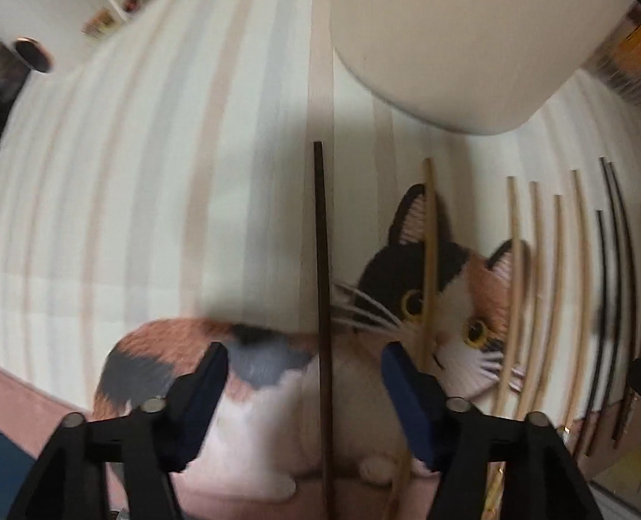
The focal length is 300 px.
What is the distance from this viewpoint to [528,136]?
155 mm

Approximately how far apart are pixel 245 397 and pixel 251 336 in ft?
0.107

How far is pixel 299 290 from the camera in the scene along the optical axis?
0.142 meters

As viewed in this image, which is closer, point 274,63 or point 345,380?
point 345,380

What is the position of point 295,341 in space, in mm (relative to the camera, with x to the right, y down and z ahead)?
(-12, 39, 139)

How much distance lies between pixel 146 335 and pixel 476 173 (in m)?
0.208

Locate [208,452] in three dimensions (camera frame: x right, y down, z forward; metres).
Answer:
(-0.061, 0.107, 0.130)

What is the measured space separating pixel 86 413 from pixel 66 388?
2.3cm

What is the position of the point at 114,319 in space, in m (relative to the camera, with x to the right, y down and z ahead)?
(-0.120, 0.034, 0.139)

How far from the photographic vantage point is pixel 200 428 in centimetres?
7.5

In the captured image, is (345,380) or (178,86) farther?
(178,86)

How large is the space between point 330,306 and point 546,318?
0.135 m

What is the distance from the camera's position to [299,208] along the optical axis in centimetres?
14.7

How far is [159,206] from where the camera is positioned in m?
0.148

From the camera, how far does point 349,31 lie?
124mm

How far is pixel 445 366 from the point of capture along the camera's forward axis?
137mm

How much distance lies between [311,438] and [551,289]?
166 mm

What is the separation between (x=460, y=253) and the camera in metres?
0.144

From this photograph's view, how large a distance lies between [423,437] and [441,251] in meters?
0.098

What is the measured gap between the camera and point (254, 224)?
0.146m
